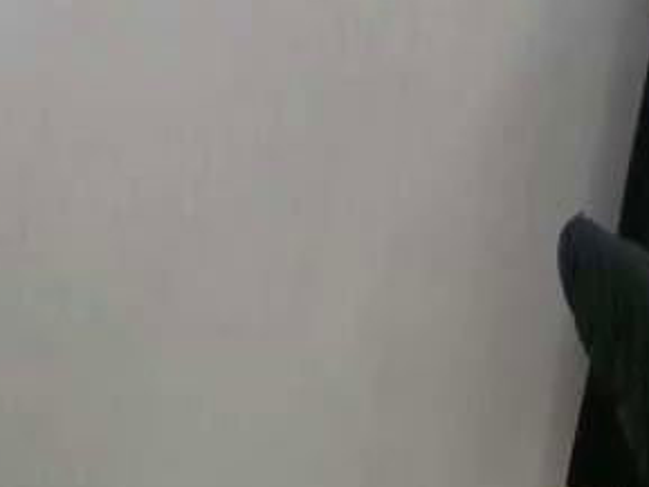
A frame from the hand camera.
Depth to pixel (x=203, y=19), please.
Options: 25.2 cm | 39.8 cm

39.8 cm

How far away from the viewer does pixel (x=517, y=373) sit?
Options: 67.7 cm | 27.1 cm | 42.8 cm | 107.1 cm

42.8 cm

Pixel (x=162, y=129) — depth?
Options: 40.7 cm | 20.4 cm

40.7 cm

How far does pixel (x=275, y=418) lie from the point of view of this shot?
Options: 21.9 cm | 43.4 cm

43.4 cm

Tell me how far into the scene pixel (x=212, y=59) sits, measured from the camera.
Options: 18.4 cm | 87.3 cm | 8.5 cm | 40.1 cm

40.1 cm

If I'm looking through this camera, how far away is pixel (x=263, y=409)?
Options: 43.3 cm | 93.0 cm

43.3 cm

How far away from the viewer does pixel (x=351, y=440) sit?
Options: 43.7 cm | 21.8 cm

43.7 cm

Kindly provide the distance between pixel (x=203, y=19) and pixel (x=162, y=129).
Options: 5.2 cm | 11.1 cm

5.2 cm

